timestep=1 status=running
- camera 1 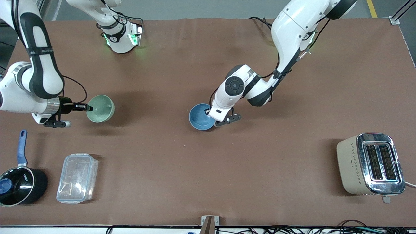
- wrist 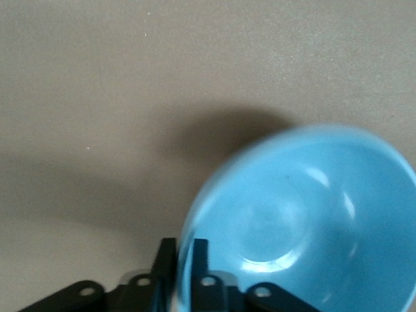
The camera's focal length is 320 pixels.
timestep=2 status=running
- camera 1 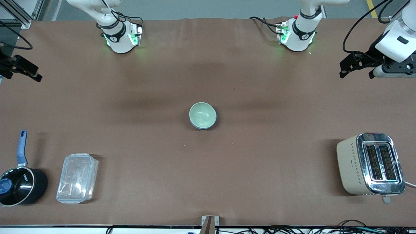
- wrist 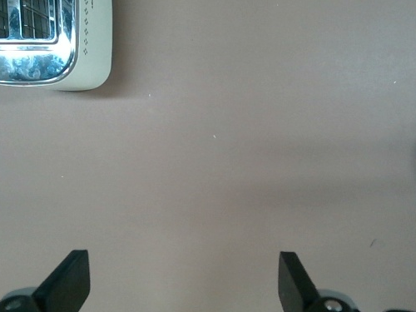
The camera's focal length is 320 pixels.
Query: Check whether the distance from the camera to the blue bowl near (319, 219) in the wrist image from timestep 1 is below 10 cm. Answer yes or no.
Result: No.
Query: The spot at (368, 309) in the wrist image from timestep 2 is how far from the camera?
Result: That's 65.0 cm.
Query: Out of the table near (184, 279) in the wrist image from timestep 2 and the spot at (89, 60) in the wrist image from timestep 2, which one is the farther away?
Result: The table near (184, 279) in the wrist image from timestep 2, by depth.
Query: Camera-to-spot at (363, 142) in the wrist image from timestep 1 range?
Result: The spot at (363, 142) in the wrist image from timestep 1 sits about 16.2 cm away.
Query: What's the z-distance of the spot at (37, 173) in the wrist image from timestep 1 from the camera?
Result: 17.1 cm from the camera.
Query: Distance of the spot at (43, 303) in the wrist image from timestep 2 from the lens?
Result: The spot at (43, 303) in the wrist image from timestep 2 sits about 11.5 cm away.
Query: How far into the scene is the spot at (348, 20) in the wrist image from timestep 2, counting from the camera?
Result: About 56.1 cm from the camera.
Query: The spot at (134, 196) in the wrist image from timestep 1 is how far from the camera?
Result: The depth is 18.3 cm.
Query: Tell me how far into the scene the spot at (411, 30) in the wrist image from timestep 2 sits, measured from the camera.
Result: Its depth is about 56.4 cm.
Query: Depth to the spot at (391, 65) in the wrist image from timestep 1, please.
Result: That's 18.0 cm.
